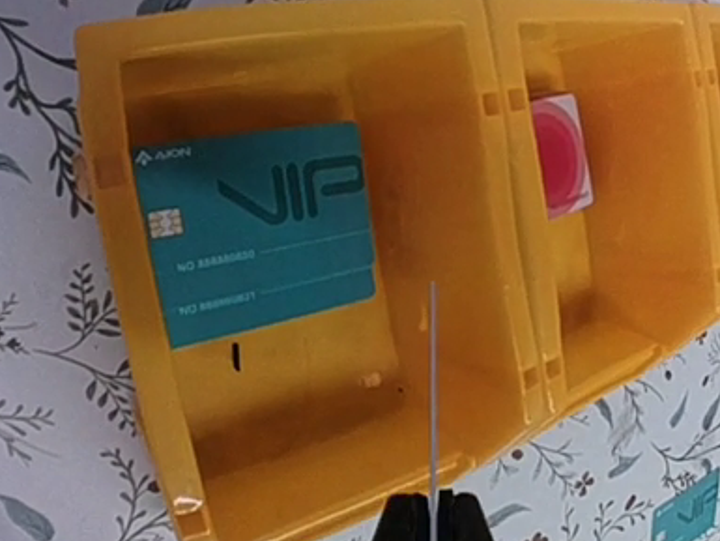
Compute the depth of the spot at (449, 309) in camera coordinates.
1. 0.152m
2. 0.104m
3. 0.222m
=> 3
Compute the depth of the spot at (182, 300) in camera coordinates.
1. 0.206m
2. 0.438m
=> 1
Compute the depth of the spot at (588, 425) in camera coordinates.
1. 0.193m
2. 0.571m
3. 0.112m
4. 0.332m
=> 4
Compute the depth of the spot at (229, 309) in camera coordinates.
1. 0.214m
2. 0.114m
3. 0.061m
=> 1
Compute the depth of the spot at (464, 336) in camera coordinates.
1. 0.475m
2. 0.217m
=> 2
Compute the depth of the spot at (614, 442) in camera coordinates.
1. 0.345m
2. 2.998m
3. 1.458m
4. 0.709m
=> 1
